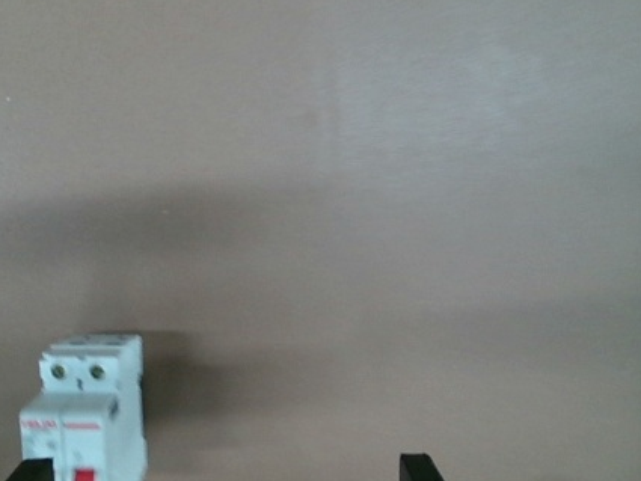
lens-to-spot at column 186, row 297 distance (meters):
0.293
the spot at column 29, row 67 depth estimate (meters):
0.274
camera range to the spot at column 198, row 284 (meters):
0.293
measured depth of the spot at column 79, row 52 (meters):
0.275
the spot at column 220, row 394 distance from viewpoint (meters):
0.301
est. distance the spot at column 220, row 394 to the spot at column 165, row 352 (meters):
0.037
